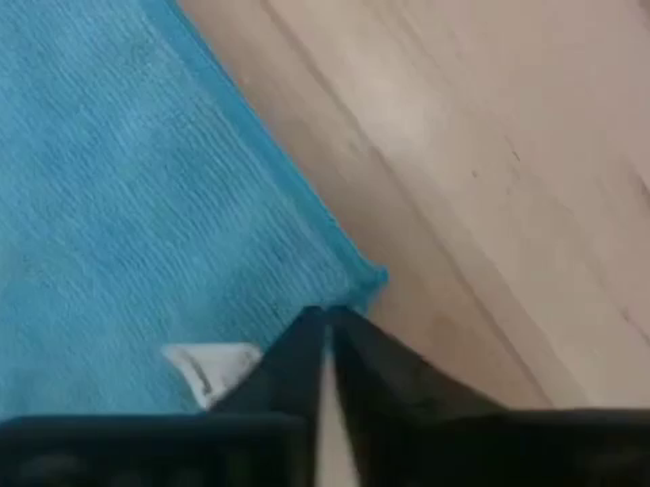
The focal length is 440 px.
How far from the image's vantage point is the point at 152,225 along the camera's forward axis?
12.0 cm

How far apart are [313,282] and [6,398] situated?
3.87 inches

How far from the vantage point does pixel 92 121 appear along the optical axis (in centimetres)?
11.9

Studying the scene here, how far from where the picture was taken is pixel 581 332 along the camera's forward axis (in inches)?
4.86

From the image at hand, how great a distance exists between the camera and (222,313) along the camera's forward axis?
12.0 centimetres

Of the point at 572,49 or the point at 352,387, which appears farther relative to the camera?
the point at 572,49

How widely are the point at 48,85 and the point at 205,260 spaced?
69 mm

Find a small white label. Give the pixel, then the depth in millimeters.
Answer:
[210,365], 120 millimeters

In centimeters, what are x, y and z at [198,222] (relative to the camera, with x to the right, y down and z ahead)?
(-3.6, -0.6, 12.0)

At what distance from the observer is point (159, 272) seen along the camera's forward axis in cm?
12.0

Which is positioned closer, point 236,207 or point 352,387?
point 352,387

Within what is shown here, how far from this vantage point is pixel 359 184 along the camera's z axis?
0.123m

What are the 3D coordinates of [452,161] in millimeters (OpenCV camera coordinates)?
(34, -22, 123)

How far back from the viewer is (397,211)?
4.84 inches

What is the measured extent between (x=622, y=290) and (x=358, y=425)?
8.6cm

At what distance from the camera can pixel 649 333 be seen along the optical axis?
4.86 inches
